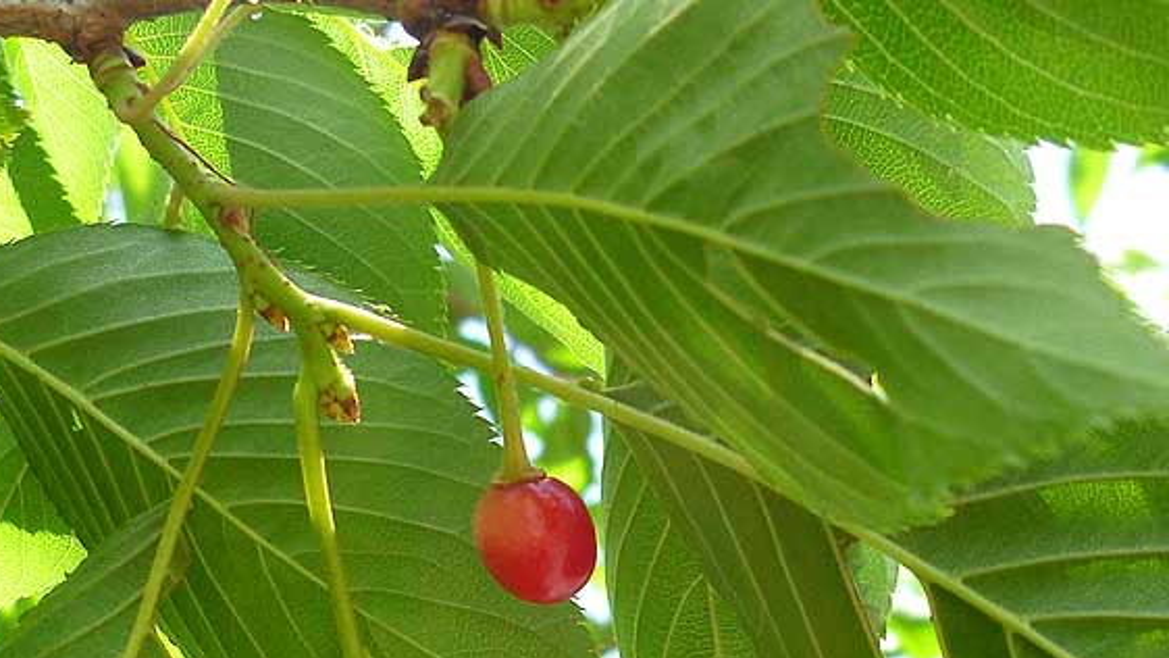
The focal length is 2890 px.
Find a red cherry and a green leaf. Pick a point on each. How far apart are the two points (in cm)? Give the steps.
Red cherry: at (535, 538), depth ≈ 26.1 cm
Green leaf: at (252, 540), depth ≈ 28.5 cm
Offset in the image plane ≈ 2.8 cm
Depth offset = 28.5 - 26.1 = 2.4 cm
Straight-line distance = √(offset in the image plane² + depth offset²) = √(2.8² + 2.4²) = 3.7 cm
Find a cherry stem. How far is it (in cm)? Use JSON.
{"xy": [504, 384], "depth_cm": 26.0}
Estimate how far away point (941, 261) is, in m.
0.210
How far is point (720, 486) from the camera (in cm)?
26.5
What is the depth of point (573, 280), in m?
0.239
